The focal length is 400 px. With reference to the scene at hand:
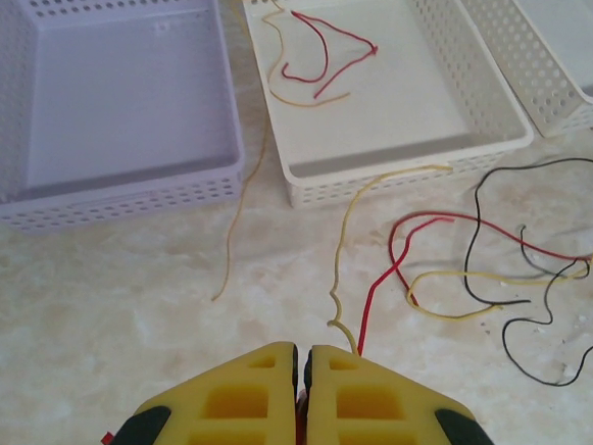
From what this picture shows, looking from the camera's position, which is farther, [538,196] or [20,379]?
[538,196]

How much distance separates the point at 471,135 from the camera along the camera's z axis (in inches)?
19.01

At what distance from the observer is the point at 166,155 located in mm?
466

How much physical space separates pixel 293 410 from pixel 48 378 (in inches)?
15.68

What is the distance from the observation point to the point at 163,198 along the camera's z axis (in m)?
0.404

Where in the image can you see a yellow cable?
(337, 276)

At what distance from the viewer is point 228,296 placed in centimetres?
40.5

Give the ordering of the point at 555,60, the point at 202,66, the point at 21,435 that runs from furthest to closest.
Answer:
the point at 202,66 → the point at 555,60 → the point at 21,435

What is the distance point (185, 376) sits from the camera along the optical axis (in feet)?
1.227

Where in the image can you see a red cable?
[381,279]

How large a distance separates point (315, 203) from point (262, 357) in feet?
1.172

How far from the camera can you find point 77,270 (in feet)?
1.350

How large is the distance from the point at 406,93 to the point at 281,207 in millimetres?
227

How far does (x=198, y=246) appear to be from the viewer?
425 millimetres

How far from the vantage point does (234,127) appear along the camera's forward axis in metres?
0.394

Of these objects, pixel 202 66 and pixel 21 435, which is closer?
pixel 21 435

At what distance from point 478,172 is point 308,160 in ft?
0.642

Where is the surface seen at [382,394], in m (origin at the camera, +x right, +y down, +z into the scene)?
(0.015, 0.031, 0.071)

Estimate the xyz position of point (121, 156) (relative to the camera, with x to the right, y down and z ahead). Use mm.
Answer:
(-202, -76, 464)
